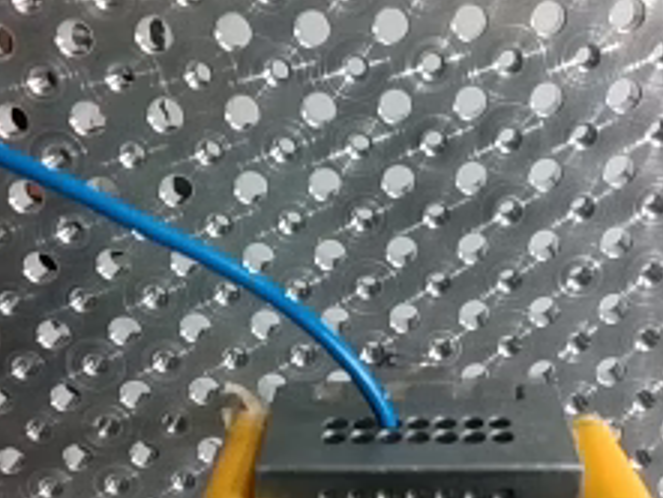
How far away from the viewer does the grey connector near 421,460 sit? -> 11.7 cm from the camera.
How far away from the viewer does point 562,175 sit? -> 24.3 cm from the camera.
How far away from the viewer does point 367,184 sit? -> 24.6 cm from the camera.
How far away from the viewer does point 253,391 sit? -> 26.7 cm from the camera.
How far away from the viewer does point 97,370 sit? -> 26.8 cm from the camera.
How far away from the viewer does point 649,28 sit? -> 23.0 cm from the camera.
